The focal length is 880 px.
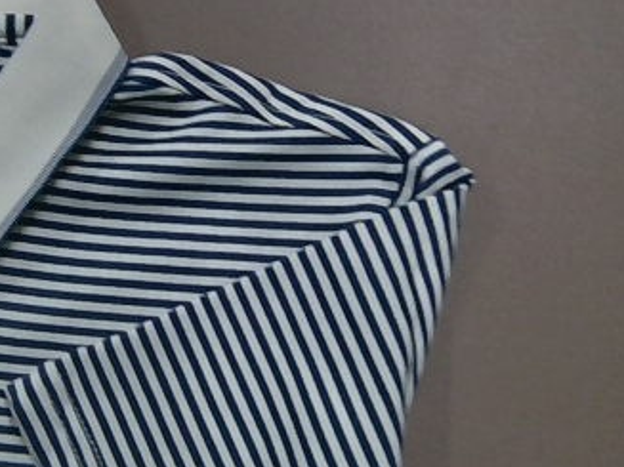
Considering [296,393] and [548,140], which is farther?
[548,140]

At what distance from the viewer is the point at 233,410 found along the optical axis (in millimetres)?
301

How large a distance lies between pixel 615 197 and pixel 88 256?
0.615 feet

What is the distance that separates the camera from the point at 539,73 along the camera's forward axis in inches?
13.07

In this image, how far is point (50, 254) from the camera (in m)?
0.309

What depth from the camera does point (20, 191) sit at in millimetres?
306

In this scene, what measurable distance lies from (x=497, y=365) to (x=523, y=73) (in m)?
0.106

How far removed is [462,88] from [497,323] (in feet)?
0.280

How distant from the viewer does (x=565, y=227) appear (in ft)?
1.060

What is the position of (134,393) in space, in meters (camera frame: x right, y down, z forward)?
(-0.061, 0.056, 0.300)

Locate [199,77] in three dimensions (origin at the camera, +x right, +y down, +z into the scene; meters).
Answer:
(-0.041, -0.057, 0.321)

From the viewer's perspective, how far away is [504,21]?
1.098ft

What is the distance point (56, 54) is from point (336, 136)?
4.12 inches

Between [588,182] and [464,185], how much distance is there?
46 millimetres

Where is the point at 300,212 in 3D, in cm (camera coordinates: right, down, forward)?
(-0.4, -0.7, 31.6)

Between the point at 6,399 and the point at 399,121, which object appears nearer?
the point at 6,399

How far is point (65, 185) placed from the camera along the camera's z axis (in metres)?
0.313

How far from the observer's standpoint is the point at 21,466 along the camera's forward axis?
0.972ft

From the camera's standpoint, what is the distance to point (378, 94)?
328 mm

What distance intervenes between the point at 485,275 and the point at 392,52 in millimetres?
88
